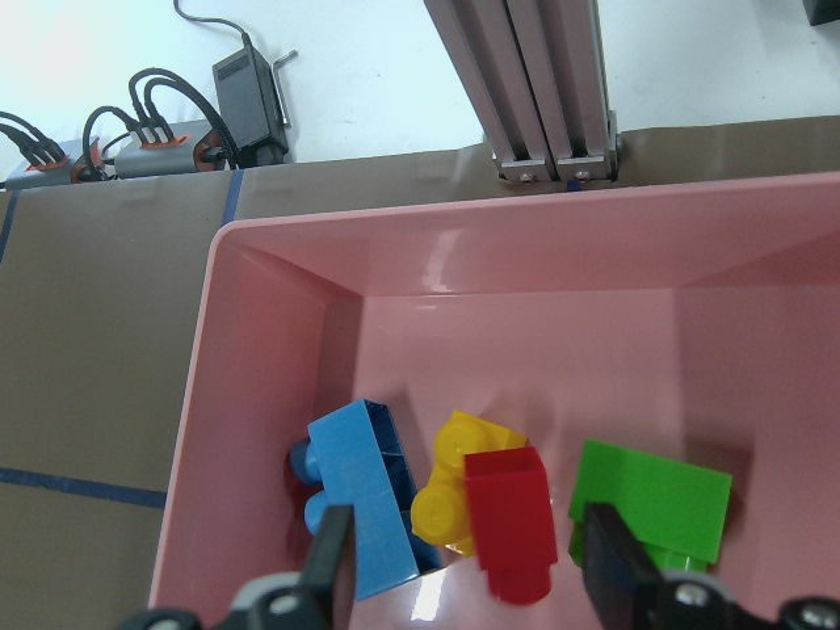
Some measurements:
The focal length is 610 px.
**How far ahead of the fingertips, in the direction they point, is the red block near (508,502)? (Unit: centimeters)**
7.0 cm

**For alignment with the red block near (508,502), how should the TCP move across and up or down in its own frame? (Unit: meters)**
right by 0.021 m; down by 0.021 m

